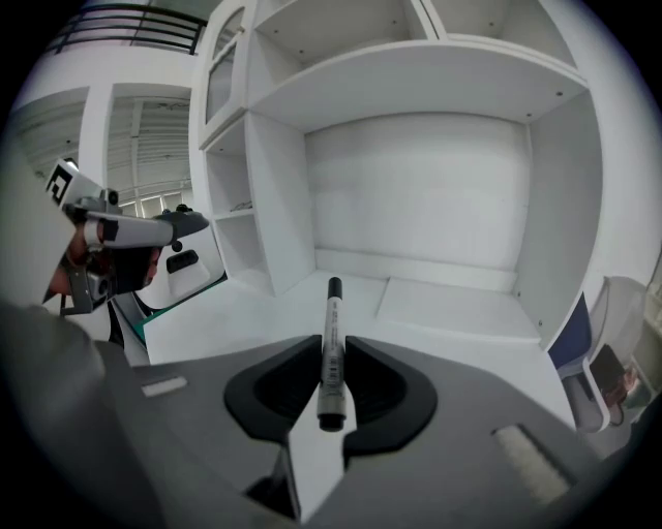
Which object lies further away from the lens, the marker located at (332, 320) or the point at (251, 339)? Reply in plain English.
It's the point at (251, 339).

Determine whether the point at (445, 335) is positioned farther from the camera than the point at (365, 232).
nope

How far away from the viewer does the point at (329, 133) sit? In meters, please. Roughly is fine. Reply in plain English.
0.43 m from the camera.

Tell me the distance between the marker located at (332, 320) and the point at (365, 232). In meters, please. Roughly is fine. Reply in plain English.
About 0.42 m.

Is the gap between the camera and the point at (308, 238) smaller than 0.3 m?
nope

Say whether the point at (348, 318) is located less than 0.2 m from the camera that shot this.
nope

Tell me the distance between the camera and the point at (238, 373). In meters, please. Roughly is fine. Reply in plain English.
The depth is 0.05 m.

I'm wondering how far the point at (329, 133) is from the point at (251, 339). In meters, please. Roughly is fine. Reply in plain English.
Somewhere around 0.63 m.

